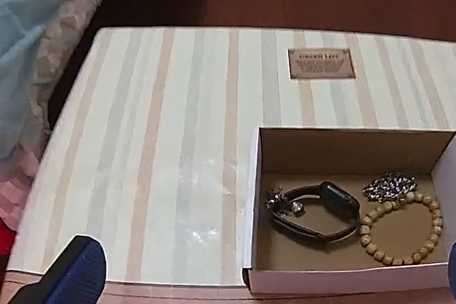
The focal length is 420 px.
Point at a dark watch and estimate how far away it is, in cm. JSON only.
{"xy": [284, 206], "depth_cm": 36.2}
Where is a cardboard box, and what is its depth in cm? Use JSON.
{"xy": [288, 157], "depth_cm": 36.9}
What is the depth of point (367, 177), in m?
0.39
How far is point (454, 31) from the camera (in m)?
1.23
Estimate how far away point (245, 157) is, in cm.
40.4
